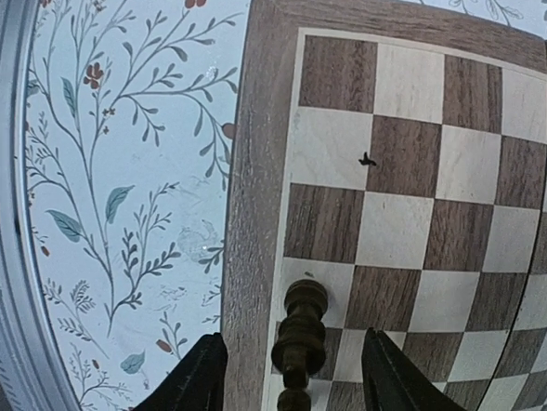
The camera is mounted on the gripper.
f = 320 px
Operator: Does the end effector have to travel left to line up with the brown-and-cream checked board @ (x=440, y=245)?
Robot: No
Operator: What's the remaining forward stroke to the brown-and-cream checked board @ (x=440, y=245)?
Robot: That'd be 3.7 cm.
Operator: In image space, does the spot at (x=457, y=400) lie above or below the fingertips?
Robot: The spot at (x=457, y=400) appears below the fingertips in the image.
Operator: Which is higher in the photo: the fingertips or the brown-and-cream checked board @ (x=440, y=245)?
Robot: The brown-and-cream checked board @ (x=440, y=245) is higher in the photo.
